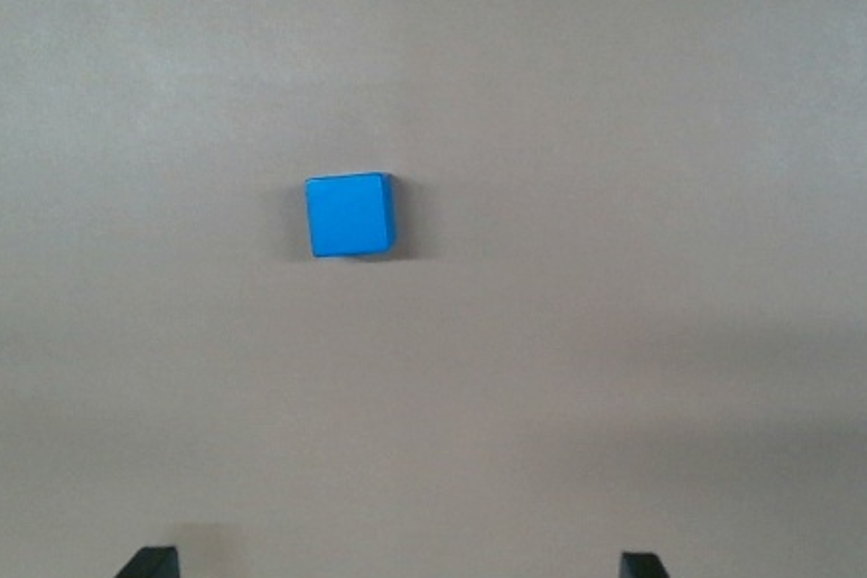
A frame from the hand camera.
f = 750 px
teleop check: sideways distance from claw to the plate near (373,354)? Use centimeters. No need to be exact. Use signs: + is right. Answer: not in this picture
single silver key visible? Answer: no
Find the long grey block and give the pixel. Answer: no long grey block visible
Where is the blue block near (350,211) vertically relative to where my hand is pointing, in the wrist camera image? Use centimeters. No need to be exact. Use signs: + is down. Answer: -8
